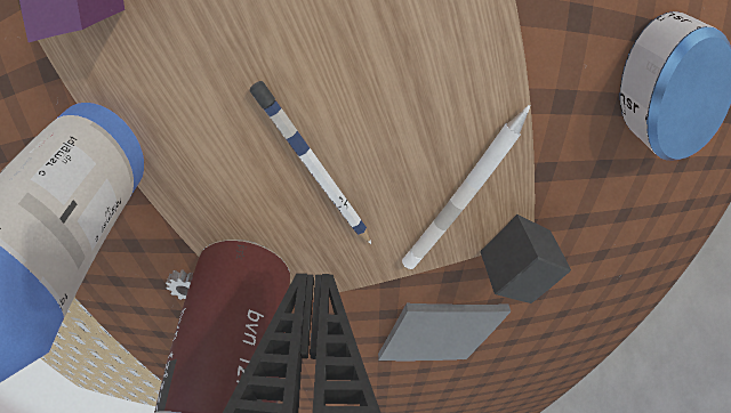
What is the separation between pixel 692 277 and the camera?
366mm

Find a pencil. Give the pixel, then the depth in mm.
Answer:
(307,156), 172 mm

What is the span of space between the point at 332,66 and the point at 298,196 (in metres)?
0.08

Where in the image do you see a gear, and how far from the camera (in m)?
(179, 280), 0.238 m

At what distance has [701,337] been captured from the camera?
33.1 cm

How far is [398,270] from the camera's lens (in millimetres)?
248

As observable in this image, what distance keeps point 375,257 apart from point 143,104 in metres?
0.17

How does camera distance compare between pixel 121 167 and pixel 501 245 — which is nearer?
pixel 121 167

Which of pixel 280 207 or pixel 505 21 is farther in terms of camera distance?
pixel 280 207

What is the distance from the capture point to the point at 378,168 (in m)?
0.19

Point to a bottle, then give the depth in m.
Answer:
(23, 257), 0.085 m

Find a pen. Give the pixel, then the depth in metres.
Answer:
(467, 188), 0.190 metres

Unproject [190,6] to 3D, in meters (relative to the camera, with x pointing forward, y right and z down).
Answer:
(0.123, -0.075, -0.087)

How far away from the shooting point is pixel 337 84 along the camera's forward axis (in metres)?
0.15

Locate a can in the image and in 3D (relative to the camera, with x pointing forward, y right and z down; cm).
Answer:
(218, 334), at (16.3, -7.4, 6.7)

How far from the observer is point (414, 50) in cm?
14.6

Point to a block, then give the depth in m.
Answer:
(523, 260), 0.199 m

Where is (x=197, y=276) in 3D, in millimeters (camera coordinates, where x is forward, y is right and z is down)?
(198, -102, 44)

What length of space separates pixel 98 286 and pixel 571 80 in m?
0.40

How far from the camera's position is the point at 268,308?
0.634 ft

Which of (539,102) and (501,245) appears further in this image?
(501,245)

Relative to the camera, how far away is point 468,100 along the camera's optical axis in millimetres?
164

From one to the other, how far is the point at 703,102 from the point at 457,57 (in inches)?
5.91
